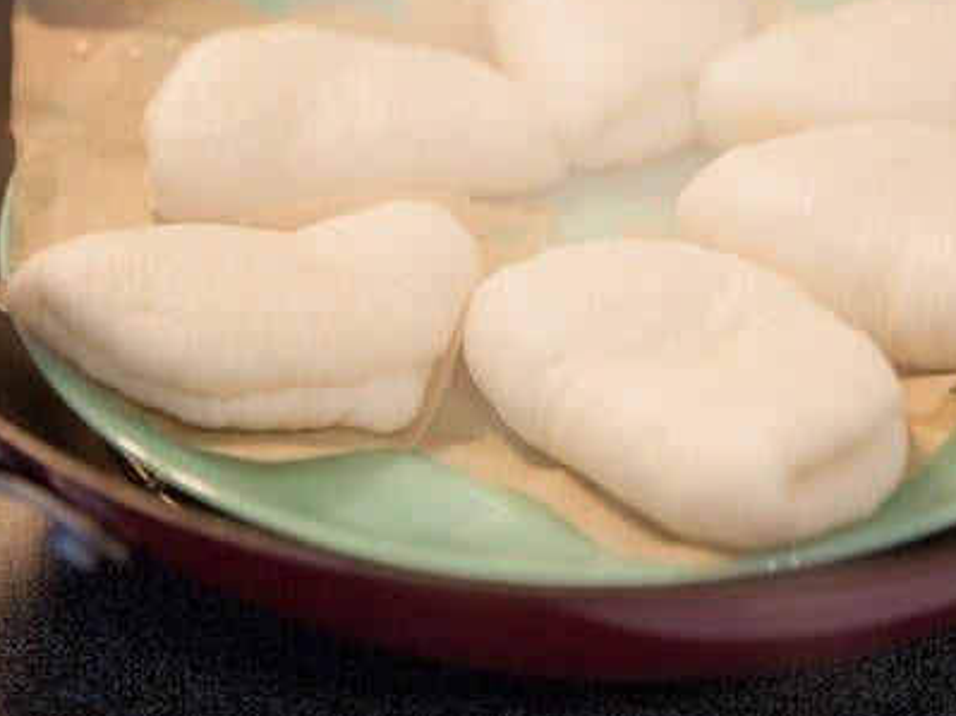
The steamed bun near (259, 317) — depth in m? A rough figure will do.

0.45 meters

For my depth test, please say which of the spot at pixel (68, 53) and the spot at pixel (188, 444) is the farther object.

The spot at pixel (68, 53)

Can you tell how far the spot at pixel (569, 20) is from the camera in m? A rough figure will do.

0.55 meters

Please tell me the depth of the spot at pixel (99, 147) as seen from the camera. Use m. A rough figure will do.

0.53 meters

